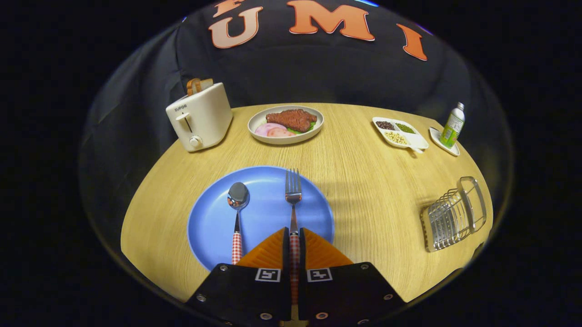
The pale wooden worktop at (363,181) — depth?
248 millimetres
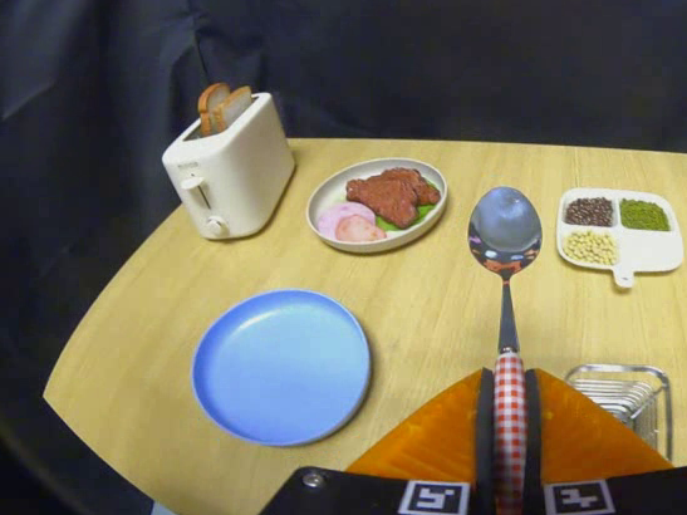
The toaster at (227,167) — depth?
542 millimetres
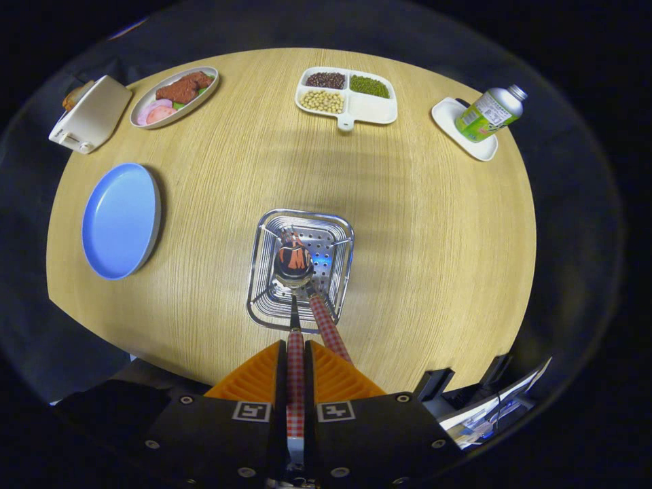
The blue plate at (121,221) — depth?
247 millimetres
